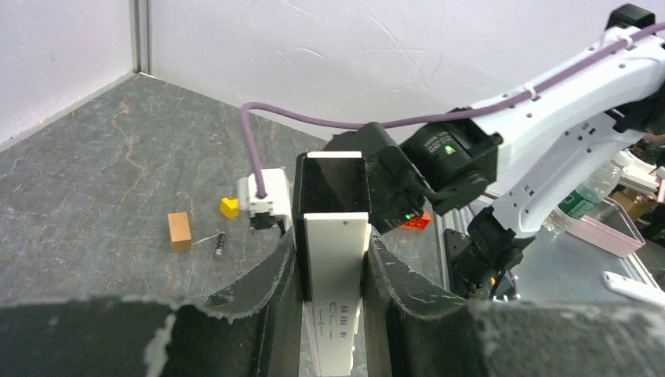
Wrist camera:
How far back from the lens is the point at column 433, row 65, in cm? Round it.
69 cm.

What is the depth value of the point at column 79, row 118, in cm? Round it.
58 cm.

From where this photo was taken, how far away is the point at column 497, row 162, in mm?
319 mm.

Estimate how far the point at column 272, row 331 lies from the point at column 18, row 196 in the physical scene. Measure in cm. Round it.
56 cm.

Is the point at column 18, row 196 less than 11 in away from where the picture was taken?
No.

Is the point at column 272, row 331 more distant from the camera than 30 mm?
Yes.

